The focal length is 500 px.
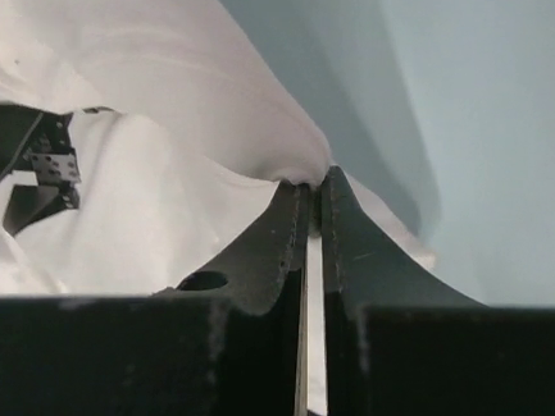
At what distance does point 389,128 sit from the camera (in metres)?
0.252

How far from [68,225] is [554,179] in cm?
27.7

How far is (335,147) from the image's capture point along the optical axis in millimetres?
263

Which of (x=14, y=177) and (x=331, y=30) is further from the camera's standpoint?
(x=14, y=177)

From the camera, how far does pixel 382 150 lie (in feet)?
0.846

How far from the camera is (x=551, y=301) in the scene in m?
0.283

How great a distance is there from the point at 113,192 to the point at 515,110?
8.75 inches

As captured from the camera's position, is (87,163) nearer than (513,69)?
No

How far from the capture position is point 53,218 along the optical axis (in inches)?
12.29

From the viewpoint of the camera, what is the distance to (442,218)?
0.270 metres

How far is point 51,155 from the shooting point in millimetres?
291

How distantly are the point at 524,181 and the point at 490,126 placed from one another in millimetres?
37

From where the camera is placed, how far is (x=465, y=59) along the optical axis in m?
0.227

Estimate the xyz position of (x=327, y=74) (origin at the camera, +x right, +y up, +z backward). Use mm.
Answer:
(25, 66, -244)

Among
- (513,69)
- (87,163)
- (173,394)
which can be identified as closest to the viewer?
(173,394)

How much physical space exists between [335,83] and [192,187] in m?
0.099

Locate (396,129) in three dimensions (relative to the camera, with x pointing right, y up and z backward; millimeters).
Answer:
(61, 40, -251)

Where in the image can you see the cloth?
[157,65]
